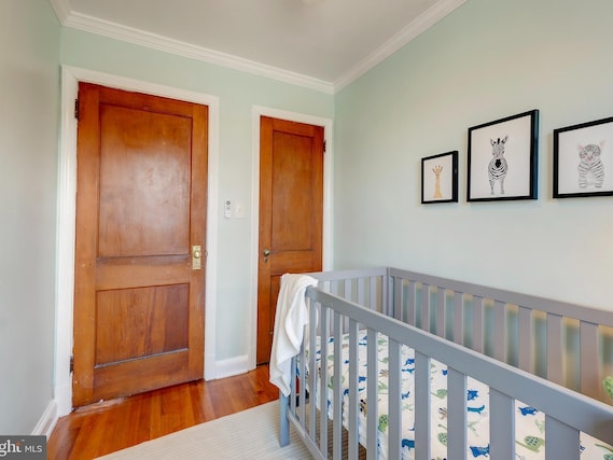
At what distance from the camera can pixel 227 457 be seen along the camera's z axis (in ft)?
5.09

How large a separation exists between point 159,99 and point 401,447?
7.84 feet

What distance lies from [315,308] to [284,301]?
0.66 ft

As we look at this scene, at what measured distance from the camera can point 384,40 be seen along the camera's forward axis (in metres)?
2.07

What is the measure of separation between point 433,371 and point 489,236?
0.71 metres

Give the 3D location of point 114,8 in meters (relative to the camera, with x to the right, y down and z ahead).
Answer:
(-1.12, -1.31, 1.84)

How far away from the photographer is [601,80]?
1.11 m

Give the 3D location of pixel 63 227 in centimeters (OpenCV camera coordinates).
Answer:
(-147, -1, 191)

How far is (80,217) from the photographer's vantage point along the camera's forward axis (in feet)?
6.44

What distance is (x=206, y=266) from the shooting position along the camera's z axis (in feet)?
7.56

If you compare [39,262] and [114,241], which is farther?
[114,241]

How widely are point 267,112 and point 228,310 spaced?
1.62m

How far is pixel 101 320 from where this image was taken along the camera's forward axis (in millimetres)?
2044

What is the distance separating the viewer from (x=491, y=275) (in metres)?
1.49

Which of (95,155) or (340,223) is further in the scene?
(340,223)

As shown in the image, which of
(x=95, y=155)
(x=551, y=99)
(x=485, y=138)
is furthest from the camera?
(x=95, y=155)

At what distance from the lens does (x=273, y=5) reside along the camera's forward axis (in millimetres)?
1759

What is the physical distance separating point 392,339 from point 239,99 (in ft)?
7.09

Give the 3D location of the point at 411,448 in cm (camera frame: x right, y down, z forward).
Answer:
(32, 67, 93)

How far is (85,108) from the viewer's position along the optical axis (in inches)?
77.4

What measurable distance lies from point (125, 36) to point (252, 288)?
1.95 metres

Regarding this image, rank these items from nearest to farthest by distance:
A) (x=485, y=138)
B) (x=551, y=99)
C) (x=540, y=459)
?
(x=540, y=459) < (x=551, y=99) < (x=485, y=138)
